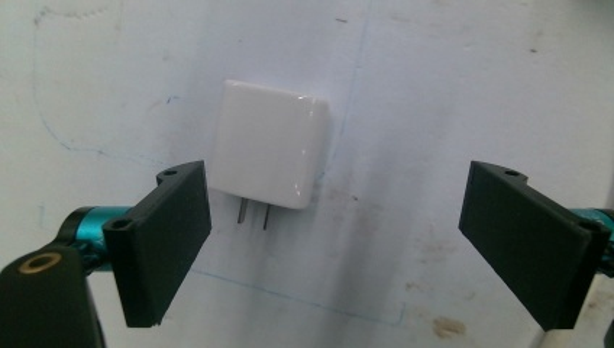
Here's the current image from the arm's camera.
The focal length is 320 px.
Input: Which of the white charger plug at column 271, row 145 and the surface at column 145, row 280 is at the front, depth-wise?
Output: Closer: the surface at column 145, row 280
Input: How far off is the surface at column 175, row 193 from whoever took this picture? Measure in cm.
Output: It's roughly 8.5 cm from the lens.
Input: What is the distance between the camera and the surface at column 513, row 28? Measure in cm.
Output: It's 14.0 cm away.
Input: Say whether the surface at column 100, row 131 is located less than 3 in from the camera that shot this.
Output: No
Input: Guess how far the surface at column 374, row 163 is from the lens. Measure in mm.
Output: It's about 154 mm away.
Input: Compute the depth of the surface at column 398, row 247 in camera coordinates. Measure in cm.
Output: I'd say 15.6 cm.
